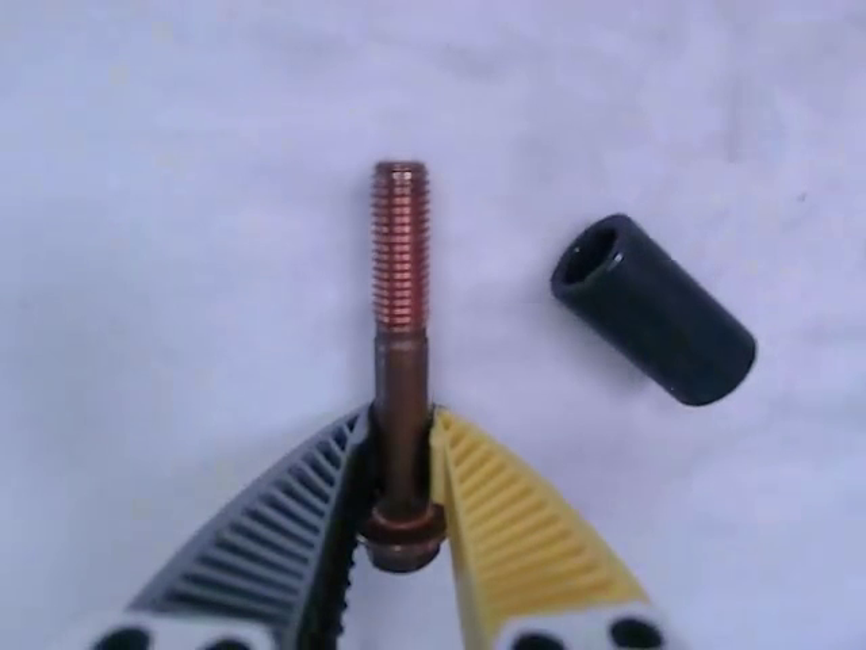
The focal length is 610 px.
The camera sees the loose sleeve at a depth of 4 inches.
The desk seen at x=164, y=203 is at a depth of 4 inches.
